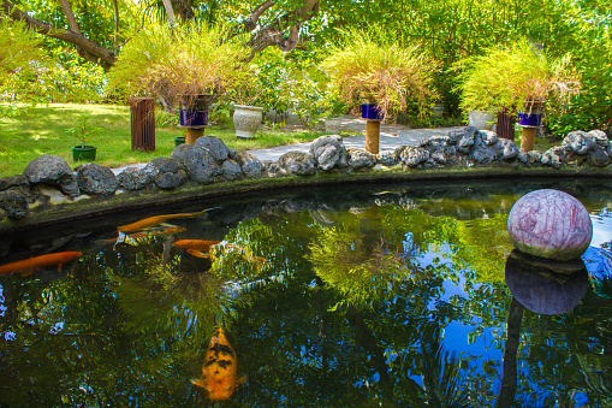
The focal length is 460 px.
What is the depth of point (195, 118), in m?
6.109
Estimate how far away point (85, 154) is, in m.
6.840
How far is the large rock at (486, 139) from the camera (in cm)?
742.2
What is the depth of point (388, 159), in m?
7.121
